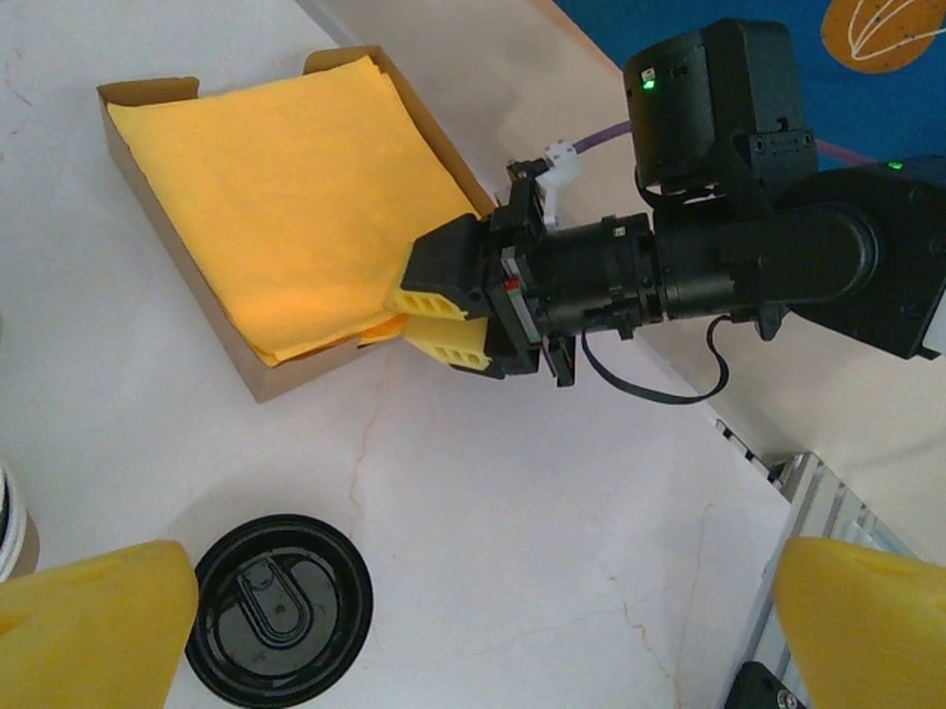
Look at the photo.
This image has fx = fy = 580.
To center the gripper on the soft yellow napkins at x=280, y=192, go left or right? left
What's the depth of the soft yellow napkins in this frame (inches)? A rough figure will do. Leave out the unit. 15
